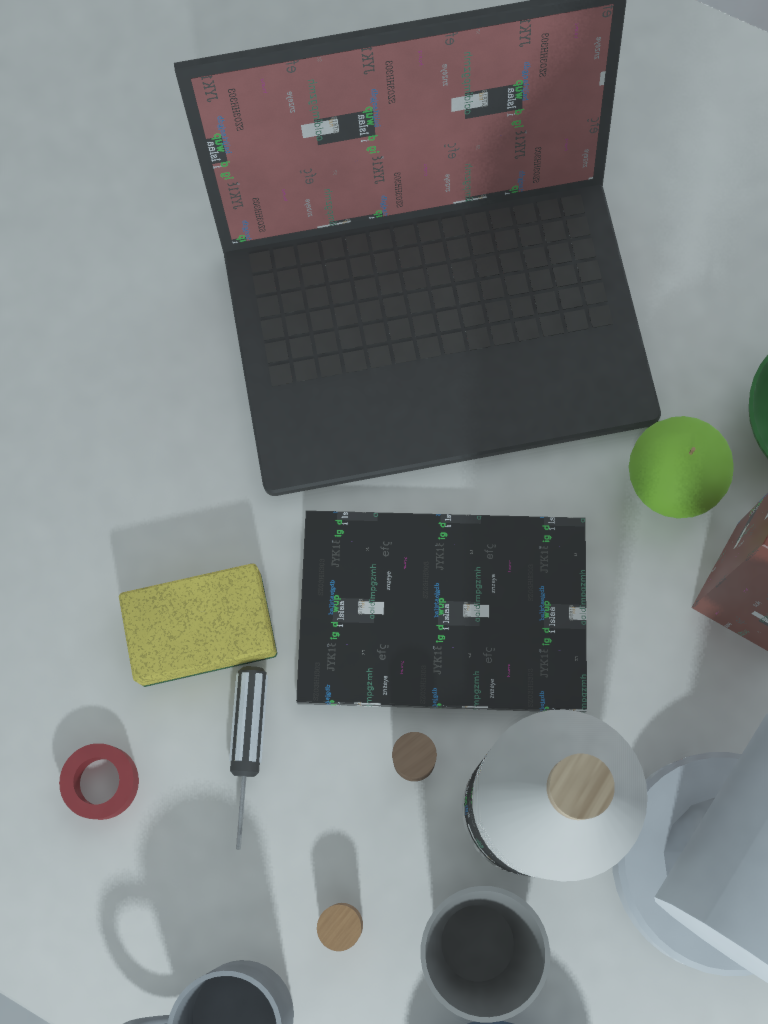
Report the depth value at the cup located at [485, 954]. Along the camera's viewing axis, the cup located at [485, 954] is 87.0 centimeters out.
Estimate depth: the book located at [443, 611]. The book located at [443, 611] is at a depth of 92.2 centimeters.
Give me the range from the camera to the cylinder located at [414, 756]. Relative to the camera, the cylinder located at [414, 756] sits at a depth of 85.7 centimeters.
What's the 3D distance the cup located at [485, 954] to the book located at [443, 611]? In the real scene, the cup located at [485, 954] and the book located at [443, 611] are separated by 23.5 centimeters, point to point.
